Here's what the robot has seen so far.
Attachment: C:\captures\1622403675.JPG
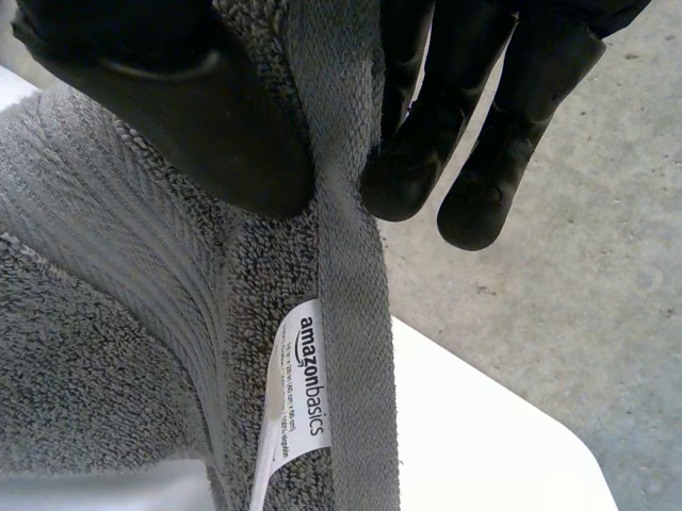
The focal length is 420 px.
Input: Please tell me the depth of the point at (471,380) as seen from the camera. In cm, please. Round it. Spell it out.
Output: fifty-eight centimetres
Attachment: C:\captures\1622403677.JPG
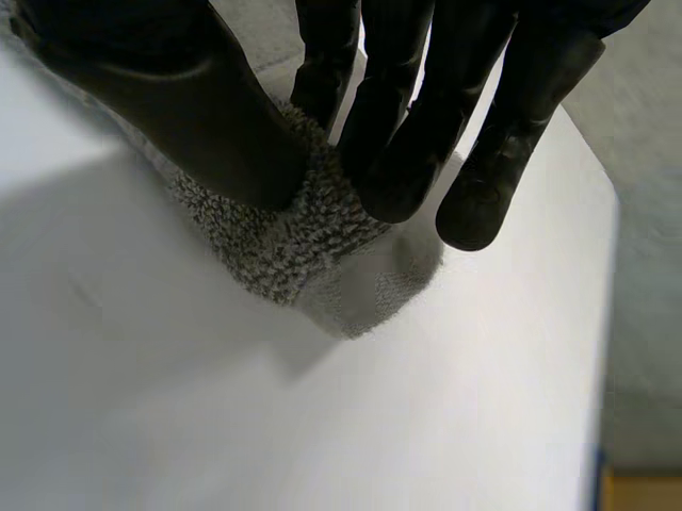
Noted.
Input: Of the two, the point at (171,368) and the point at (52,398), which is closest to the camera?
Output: the point at (52,398)
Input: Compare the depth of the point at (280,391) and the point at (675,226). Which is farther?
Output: the point at (675,226)
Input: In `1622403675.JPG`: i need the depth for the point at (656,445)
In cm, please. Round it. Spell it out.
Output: fifty-seven centimetres
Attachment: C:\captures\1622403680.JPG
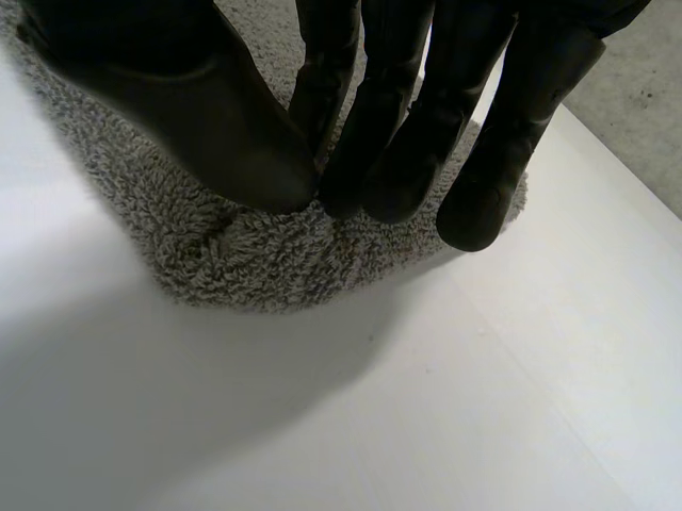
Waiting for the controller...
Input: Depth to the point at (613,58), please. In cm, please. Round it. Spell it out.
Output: fifty-seven centimetres
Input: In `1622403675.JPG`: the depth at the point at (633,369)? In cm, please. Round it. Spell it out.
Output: fifty-six centimetres
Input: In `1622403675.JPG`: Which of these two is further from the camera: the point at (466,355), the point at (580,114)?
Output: the point at (466,355)
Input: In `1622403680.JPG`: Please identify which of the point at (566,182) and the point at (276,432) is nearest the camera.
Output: the point at (276,432)
